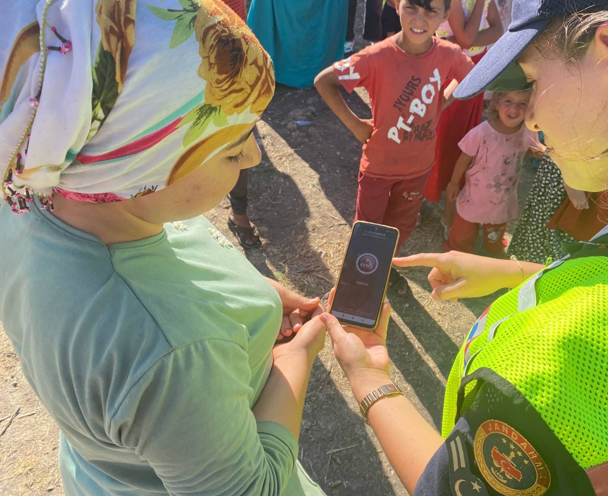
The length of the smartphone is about 6.1 inches.
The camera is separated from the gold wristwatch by 29.7 inches.
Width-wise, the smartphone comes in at 2.9 inches.
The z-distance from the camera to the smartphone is 36.5 inches.
